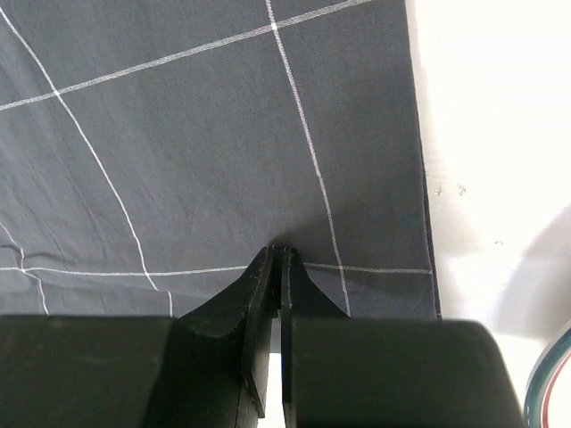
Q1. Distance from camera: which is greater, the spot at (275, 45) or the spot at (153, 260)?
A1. the spot at (153, 260)

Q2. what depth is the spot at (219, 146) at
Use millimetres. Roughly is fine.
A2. 130 mm

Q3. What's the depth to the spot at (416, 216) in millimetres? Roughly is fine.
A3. 121 mm

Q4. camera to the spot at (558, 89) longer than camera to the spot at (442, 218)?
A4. no

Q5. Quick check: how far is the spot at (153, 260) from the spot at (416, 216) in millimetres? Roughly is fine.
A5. 126 mm

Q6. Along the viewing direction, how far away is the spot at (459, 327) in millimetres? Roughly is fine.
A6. 33 mm

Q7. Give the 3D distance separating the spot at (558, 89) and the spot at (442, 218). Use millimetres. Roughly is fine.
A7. 49 mm

